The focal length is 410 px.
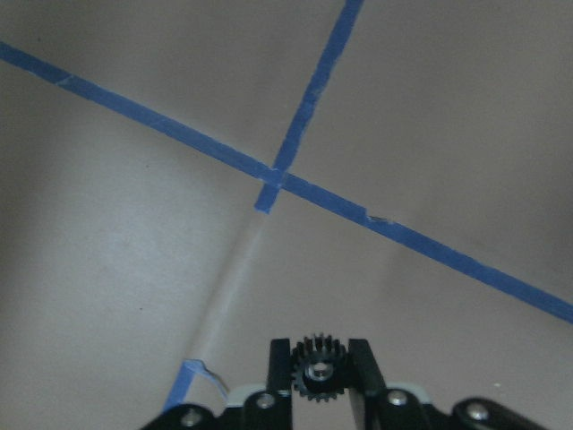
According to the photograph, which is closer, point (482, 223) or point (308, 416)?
point (482, 223)

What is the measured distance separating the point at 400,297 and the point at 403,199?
0.06 meters

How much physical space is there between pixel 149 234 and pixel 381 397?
0.18 m

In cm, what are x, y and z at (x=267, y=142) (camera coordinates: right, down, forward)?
(-1.4, -4.0, 23.7)

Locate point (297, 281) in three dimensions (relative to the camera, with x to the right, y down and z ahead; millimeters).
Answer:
(3, 41, 244)

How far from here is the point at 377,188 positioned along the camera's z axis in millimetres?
234

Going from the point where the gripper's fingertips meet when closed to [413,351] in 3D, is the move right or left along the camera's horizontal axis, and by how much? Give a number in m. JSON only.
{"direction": "right", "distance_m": 0.060}

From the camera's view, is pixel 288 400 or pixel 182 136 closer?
pixel 288 400

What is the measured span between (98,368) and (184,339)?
0.202 ft

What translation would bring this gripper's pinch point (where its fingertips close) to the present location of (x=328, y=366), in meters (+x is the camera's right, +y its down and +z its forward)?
(0.002, -0.005, -0.013)

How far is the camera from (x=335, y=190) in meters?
0.24

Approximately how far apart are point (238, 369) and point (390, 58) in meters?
0.20

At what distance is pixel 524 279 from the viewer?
23.0cm

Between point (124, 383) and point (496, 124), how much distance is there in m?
0.27

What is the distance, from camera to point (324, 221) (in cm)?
23.9

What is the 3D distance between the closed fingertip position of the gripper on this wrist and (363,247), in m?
0.09

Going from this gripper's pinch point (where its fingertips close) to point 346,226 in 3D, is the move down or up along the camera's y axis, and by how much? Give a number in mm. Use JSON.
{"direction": "up", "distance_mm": 52}

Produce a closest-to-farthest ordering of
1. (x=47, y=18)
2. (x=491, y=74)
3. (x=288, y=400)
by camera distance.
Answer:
(x=288, y=400)
(x=491, y=74)
(x=47, y=18)

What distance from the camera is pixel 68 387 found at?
0.876 ft

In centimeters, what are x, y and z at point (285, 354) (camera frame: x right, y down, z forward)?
(-0.2, 5.0, 14.4)

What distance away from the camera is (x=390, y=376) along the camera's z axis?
244mm

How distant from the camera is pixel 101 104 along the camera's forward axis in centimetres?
24.6

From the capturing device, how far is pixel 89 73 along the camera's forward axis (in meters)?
0.24

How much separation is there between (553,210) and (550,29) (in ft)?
0.31

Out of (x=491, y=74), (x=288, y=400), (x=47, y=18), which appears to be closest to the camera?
(x=288, y=400)

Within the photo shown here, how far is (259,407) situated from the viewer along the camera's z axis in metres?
0.11

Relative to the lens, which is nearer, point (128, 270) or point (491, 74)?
point (491, 74)
